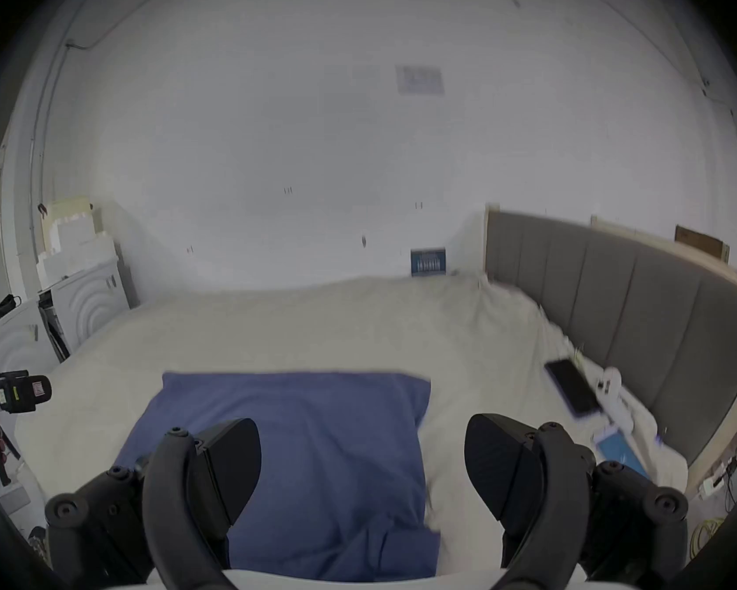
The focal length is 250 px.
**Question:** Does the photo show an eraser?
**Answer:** No

**Question:** From the camera's point of view, which is nearer: the surface at x=280, y=282 or the dark phone? Not visible? Then just say 'unknown'.
**Answer:** The dark phone

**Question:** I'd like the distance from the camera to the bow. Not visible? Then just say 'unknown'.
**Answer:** unknown

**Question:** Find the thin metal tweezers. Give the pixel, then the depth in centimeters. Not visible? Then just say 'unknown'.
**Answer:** unknown

